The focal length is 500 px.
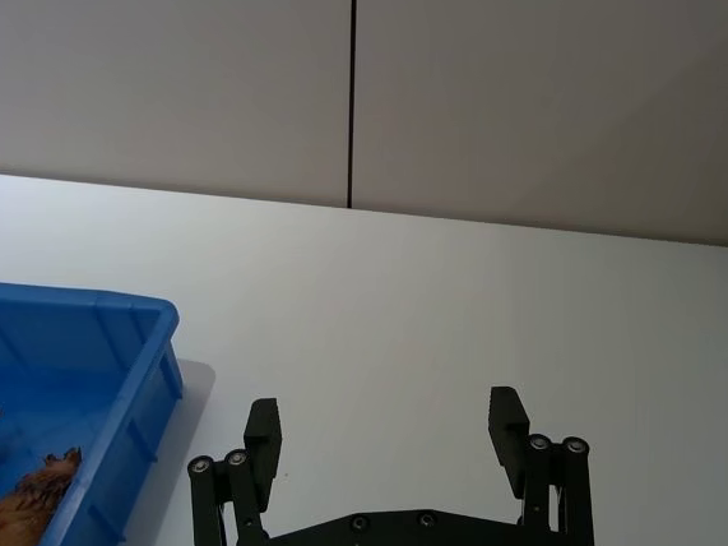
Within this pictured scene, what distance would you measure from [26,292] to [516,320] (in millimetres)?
354

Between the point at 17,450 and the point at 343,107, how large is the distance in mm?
362

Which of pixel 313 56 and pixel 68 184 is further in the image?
pixel 68 184

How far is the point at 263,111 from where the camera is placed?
0.476 meters

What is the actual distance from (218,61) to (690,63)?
0.396m

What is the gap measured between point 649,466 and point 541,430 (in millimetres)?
69

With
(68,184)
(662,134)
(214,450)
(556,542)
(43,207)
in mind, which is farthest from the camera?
(68,184)

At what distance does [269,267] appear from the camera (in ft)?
1.485

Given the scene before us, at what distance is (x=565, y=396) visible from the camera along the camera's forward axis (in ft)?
1.173

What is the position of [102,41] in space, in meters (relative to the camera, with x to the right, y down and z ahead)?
(-0.235, -0.208, 0.453)

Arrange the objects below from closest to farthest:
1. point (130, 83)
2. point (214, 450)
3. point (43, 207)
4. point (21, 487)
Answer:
point (21, 487), point (214, 450), point (130, 83), point (43, 207)

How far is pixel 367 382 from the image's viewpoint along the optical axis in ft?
1.188

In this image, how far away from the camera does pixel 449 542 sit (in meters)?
0.104

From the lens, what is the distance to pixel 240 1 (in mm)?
416

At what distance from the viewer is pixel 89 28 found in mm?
447

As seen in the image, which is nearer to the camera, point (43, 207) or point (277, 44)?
point (277, 44)

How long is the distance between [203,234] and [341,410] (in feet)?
0.782

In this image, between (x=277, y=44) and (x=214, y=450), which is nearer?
(x=214, y=450)

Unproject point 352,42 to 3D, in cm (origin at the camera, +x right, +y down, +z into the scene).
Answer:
(-1.0, -19.6, 42.8)

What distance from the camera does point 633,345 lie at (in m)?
0.394

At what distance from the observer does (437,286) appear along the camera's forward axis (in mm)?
441

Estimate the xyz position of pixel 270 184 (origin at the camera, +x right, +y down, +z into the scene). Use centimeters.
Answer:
(-9.7, -9.3, 52.9)

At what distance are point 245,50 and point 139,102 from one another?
0.126m
